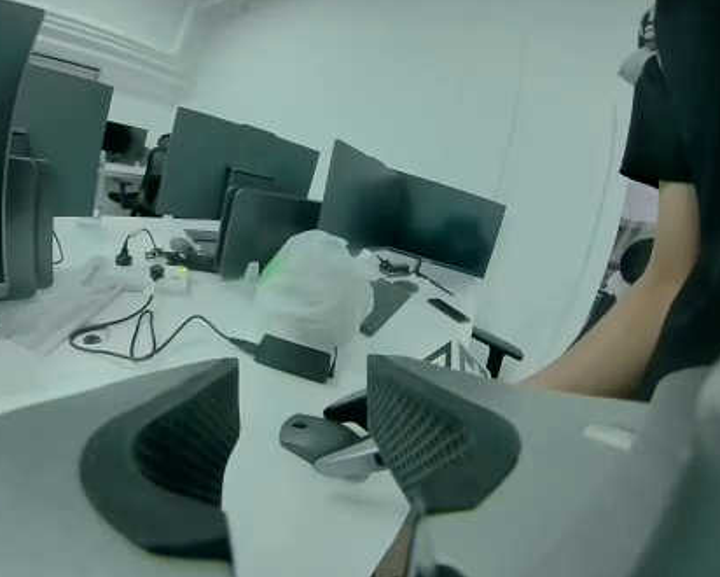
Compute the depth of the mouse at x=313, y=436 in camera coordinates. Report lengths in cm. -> Approximately 32.0 centimetres
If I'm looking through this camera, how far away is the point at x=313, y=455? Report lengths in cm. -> Approximately 30.6 centimetres
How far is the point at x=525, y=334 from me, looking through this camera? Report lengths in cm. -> Approximately 123.3 centimetres
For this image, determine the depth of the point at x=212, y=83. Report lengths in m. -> Approximately 2.029 metres
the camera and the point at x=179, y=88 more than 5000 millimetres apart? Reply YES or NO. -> NO
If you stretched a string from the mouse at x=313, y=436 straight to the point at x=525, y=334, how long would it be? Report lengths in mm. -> Approximately 1244 millimetres
